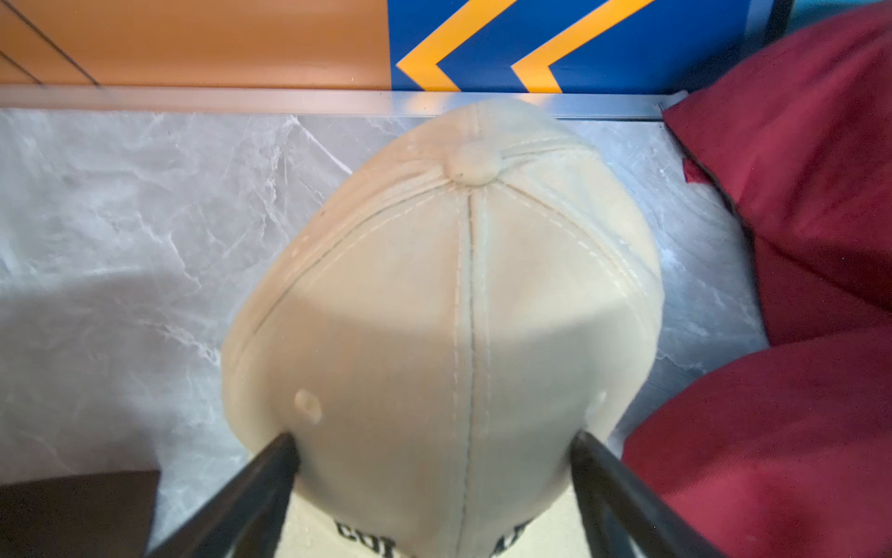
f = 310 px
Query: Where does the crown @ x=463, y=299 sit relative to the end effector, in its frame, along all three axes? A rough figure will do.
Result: right: 1 cm, up: 5 cm and forward: 1 cm
